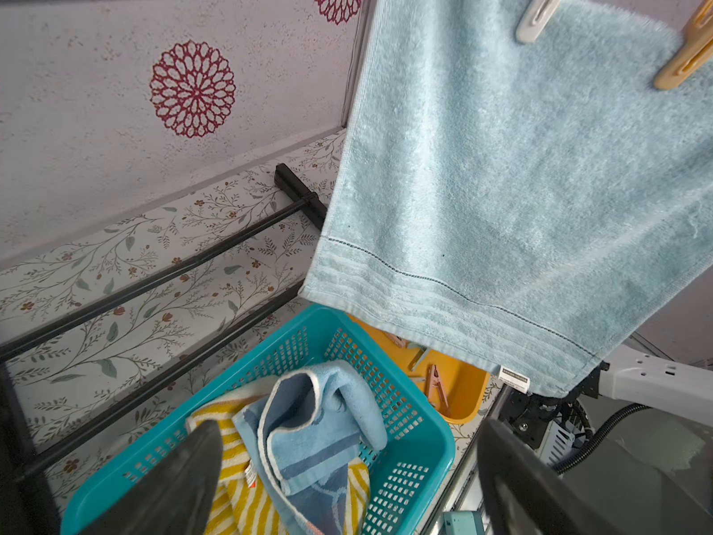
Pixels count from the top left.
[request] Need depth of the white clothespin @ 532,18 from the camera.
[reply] 17.0 cm
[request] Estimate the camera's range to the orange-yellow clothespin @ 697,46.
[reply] 16.0 cm
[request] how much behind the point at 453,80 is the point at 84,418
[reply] 19.7 cm
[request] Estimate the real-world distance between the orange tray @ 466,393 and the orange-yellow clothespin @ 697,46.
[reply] 45.4 cm
